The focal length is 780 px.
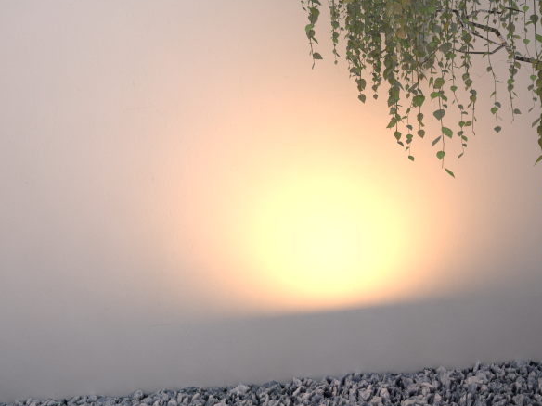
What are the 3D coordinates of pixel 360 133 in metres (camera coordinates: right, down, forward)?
(0.35, -0.28, 3.09)

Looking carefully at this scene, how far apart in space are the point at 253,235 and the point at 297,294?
0.98 feet

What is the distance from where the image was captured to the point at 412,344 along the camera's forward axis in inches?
125

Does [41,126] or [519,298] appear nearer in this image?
[519,298]

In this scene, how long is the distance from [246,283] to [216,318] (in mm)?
192

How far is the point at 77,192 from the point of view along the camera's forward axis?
331cm

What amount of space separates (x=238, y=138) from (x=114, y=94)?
0.50 m

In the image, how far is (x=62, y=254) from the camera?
3.35 metres

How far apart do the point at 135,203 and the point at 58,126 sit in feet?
1.36

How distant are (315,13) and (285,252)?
1.00 meters

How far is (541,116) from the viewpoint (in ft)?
5.82

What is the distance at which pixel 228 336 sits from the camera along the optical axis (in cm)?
330

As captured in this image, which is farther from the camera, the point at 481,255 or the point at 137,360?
the point at 137,360

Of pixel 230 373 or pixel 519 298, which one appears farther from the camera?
pixel 230 373

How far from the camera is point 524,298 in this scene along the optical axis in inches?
121

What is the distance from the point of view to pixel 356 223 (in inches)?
124

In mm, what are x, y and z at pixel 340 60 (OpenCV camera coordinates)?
(260, -552, 3063)

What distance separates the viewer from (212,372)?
3.33 meters

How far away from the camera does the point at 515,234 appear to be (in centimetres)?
304

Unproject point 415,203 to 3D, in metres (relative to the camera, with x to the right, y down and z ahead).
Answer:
(0.57, 0.00, 3.09)

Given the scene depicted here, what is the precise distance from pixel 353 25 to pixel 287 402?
1.43m
